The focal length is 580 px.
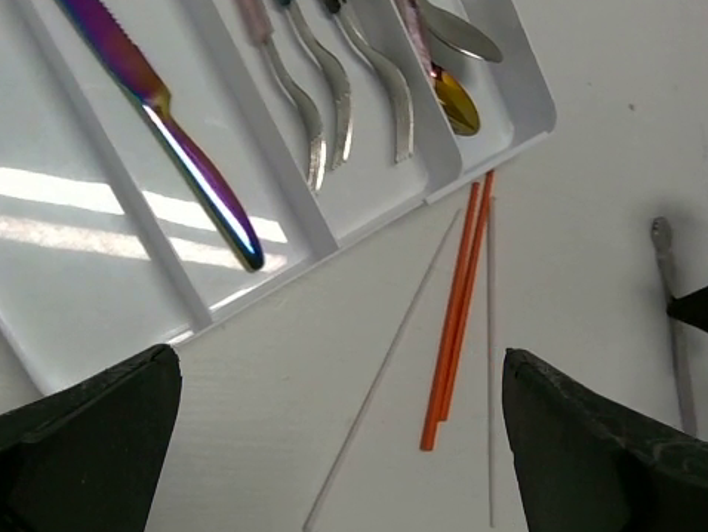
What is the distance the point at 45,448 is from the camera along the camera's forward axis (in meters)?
0.086

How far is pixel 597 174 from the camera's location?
481 mm

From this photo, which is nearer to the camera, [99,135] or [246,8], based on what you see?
[99,135]

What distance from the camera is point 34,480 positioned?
0.273ft

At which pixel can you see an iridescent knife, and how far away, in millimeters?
[150,97], 306 millimeters

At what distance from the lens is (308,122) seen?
349 millimetres

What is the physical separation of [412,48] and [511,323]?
202 mm

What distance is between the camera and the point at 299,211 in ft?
1.111

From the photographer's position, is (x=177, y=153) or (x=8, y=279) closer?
(x=8, y=279)

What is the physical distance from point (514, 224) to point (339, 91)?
0.544 feet

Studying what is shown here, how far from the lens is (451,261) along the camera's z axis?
402mm

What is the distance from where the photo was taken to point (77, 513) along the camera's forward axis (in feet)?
0.313

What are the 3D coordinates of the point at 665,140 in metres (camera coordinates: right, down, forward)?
(0.285, -0.115, 0.530)

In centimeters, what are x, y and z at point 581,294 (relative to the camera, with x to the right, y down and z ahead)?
(18.1, 2.3, 46.0)

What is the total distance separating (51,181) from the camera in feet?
0.939

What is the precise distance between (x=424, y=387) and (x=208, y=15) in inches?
10.07

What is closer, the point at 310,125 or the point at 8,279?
the point at 8,279

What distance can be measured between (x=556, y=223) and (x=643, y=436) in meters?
0.389
